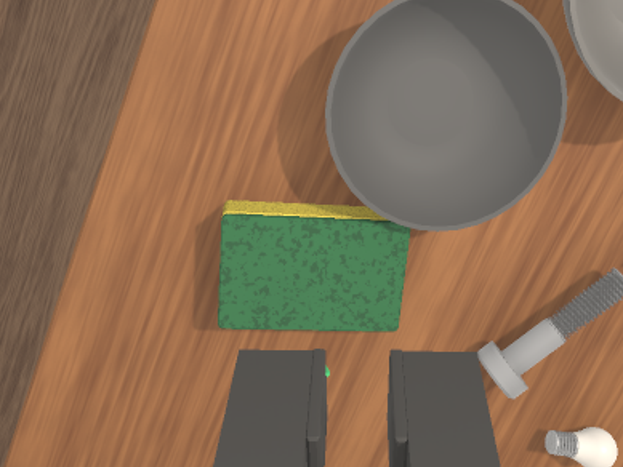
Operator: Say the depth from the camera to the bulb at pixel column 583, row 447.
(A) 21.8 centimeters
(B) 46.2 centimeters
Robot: (B)
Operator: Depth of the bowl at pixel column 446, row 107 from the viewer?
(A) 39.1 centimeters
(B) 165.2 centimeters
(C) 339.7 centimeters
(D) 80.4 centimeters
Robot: (A)
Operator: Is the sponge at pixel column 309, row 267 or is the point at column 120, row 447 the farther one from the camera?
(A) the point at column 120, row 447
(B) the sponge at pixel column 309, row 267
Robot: (A)
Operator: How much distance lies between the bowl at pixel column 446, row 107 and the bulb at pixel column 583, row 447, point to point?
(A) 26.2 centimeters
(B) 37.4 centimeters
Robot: (A)
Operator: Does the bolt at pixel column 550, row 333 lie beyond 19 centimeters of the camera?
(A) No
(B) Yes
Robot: (B)
